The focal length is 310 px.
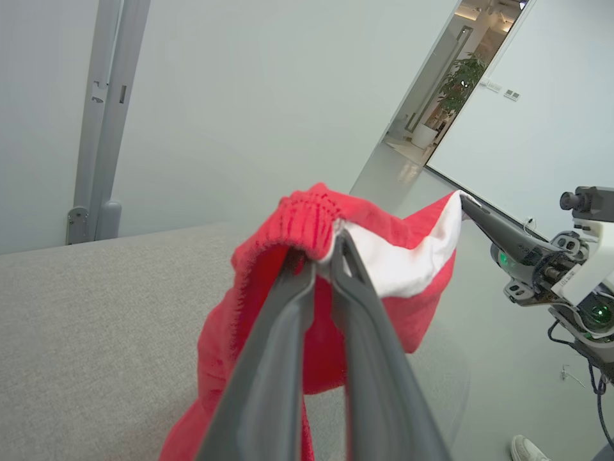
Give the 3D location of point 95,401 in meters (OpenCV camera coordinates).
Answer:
(-0.181, 0.147, 0.264)

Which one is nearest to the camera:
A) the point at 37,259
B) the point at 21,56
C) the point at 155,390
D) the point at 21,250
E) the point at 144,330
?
the point at 155,390

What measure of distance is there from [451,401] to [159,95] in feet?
2.502

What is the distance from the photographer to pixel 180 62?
0.609 metres

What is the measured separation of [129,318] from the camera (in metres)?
0.341

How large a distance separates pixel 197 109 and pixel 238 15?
216mm

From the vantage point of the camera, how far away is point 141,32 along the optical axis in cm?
53.1

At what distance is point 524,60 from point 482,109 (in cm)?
68.5

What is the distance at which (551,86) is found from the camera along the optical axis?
3442 millimetres

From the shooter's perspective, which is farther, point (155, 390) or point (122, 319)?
point (122, 319)

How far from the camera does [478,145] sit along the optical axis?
3.830 m

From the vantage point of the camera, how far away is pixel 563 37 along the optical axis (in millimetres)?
3308

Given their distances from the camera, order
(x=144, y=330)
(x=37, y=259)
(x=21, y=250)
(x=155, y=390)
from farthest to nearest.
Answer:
(x=21, y=250) > (x=37, y=259) > (x=144, y=330) > (x=155, y=390)

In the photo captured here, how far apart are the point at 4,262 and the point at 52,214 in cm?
31.1

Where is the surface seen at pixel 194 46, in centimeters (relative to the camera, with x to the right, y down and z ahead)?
(-22.6, -37.2, 60.9)

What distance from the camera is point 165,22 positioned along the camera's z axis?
54.7 cm

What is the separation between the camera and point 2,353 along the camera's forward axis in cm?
26.1

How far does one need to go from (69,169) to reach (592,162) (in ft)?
14.874

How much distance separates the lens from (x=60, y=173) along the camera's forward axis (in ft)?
1.887

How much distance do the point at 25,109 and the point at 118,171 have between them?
0.202 metres

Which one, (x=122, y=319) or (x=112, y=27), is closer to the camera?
(x=122, y=319)

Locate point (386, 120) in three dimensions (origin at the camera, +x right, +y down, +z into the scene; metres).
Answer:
(0.340, -0.468, 1.307)

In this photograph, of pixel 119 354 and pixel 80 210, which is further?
pixel 80 210
